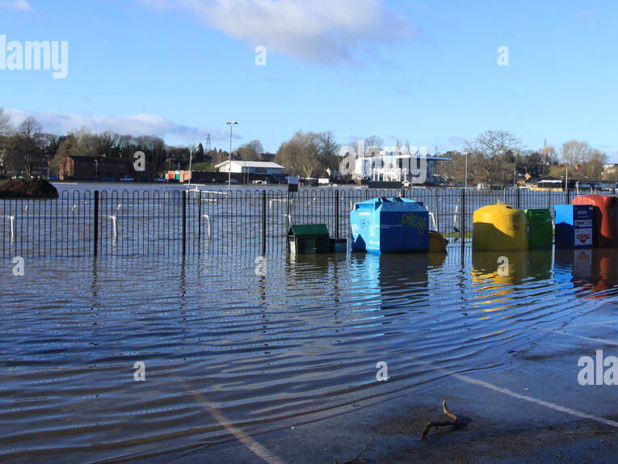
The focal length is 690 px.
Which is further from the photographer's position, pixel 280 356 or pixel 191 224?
pixel 191 224

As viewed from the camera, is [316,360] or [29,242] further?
[29,242]

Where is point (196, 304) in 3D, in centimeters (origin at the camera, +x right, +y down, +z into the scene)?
(-184, 120, 1176)

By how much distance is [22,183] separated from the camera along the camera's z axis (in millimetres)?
59984

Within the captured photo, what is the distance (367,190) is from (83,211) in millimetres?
21360

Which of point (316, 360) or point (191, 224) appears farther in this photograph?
point (191, 224)

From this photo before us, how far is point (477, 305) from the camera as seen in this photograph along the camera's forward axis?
11.7 metres

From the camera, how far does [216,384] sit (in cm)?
719

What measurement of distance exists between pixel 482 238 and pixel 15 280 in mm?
12579

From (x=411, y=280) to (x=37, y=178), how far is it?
5537 centimetres

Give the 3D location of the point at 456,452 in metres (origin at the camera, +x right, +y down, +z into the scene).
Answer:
(1.12, 1.67, 5.19)

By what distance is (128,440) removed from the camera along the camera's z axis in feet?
18.8

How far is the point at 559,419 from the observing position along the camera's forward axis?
19.3ft

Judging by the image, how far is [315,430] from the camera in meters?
5.82

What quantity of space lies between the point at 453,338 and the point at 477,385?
7.20 feet

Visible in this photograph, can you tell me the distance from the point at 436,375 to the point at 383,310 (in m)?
3.75

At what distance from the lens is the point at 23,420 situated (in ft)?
20.5

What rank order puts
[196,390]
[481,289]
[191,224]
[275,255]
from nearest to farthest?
[196,390], [481,289], [275,255], [191,224]

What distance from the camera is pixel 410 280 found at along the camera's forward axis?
572 inches

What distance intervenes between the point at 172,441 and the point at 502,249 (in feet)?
53.3

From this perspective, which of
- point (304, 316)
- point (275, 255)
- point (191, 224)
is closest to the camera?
point (304, 316)

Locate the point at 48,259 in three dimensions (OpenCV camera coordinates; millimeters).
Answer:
(-6919, 702, 19277)

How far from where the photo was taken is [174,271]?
1641 centimetres
